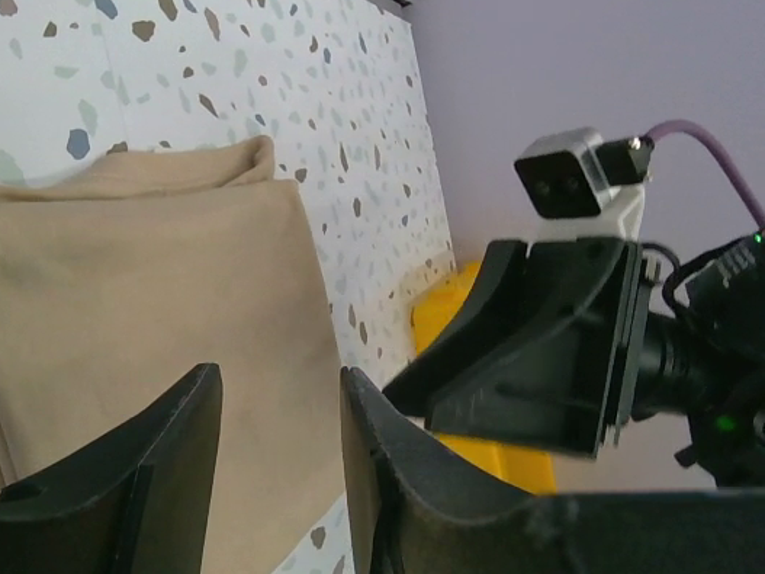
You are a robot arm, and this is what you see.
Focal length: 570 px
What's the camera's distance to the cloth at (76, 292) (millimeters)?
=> 239 mm
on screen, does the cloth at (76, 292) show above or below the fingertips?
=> above
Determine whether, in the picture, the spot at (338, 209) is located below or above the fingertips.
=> above
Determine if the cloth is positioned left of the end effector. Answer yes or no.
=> yes
